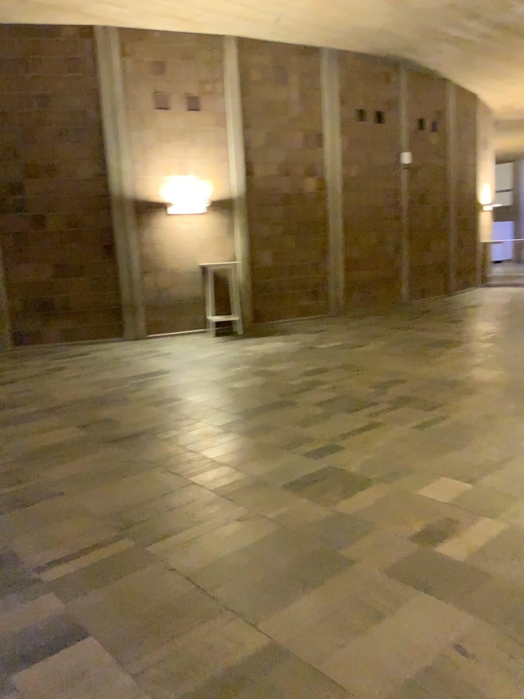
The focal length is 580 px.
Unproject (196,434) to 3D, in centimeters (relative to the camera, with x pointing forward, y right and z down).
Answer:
(432, -48, 69)

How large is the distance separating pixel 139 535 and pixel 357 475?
1313mm

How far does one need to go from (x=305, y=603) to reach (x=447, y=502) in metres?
1.12

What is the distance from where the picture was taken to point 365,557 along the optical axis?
254 centimetres

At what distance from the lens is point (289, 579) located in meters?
2.40

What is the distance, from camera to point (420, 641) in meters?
1.98

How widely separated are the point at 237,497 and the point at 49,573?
1055mm

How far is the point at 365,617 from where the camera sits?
2127 mm

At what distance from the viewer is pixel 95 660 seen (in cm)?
199

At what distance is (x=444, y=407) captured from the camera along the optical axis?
4664mm

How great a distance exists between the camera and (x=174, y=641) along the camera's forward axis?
6.76 ft

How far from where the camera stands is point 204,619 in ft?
7.11

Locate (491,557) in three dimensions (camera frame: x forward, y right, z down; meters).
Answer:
(2.48, 0.98, 0.92)

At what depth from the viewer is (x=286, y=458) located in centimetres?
375

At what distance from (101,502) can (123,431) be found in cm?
129

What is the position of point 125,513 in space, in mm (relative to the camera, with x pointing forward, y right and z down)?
(3078, -717, 908)
